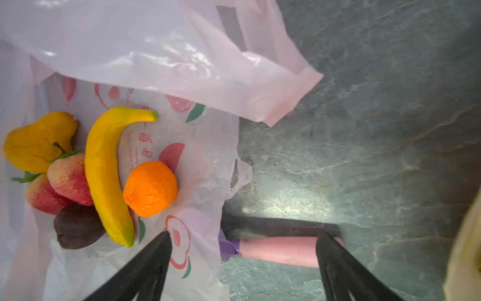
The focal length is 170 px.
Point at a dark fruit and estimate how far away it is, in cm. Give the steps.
Location: (75, 226)
Edge pixels: (68, 206), (86, 246)
Size in pixels = √((86 − 68)² + (246 − 206)²) = 44 px
Actual size ≈ 5.8 cm
Depth = focal length × actual size / size in pixels = 170 × 5.8 / 44 = 22.4 cm
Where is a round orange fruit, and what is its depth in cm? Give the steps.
Location: (150, 189)
Edge pixels: (132, 170), (168, 206)
Size in pixels = √((168 − 132)² + (206 − 170)²) = 51 px
Actual size ≈ 5.8 cm
Depth = focal length × actual size / size in pixels = 170 × 5.8 / 51 = 19.3 cm
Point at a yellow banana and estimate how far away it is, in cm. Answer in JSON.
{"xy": [104, 177], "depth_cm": 22.7}
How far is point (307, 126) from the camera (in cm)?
16.7
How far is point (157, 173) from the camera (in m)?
0.201
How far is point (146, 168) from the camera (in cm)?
20.1
